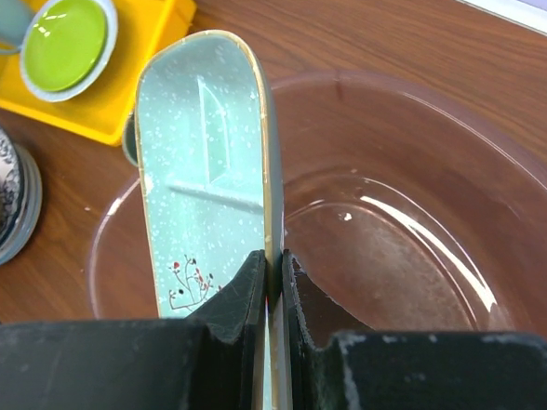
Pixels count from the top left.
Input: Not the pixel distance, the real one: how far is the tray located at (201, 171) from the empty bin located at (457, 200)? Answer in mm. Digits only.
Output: 239
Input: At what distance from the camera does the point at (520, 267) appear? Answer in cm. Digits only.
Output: 30.6
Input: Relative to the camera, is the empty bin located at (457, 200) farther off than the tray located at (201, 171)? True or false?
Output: True
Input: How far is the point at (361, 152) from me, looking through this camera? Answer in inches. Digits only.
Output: 14.6
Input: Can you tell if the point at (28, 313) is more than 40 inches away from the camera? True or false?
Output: False
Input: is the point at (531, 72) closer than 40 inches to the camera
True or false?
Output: True
